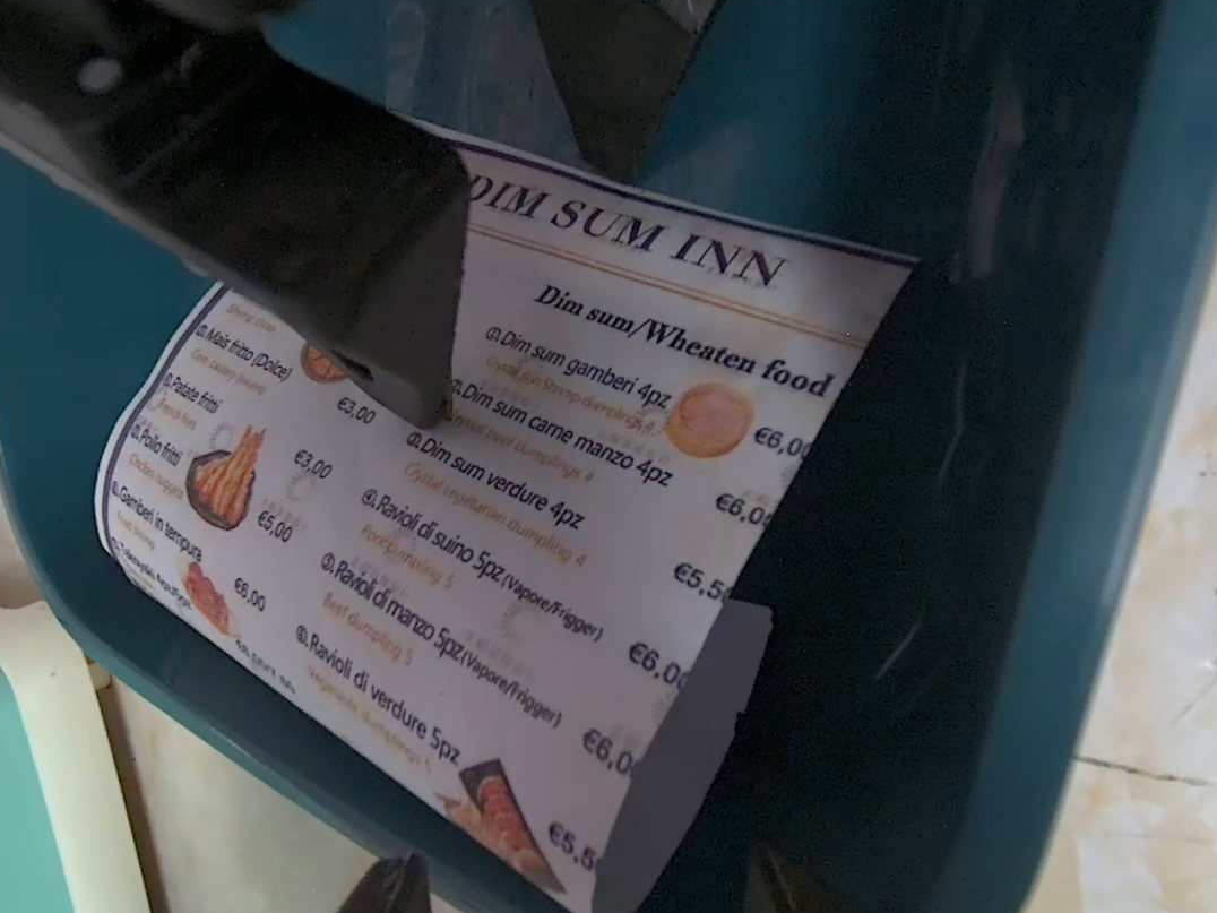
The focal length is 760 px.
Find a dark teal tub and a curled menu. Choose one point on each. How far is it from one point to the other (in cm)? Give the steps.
Dark teal tub: at (973, 86), depth ≈ 12.4 cm
Curled menu: at (468, 580), depth ≈ 12.0 cm
Offset in the image plane ≈ 11.1 cm
Depth offset = 12.4 - 12.0 = 0.4 cm
Total distance = √(offset in the image plane² + depth offset²) = √(11.1² + 0.4²) = 11.1 cm
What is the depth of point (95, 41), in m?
0.06
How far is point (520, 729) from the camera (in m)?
0.11
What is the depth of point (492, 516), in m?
0.12
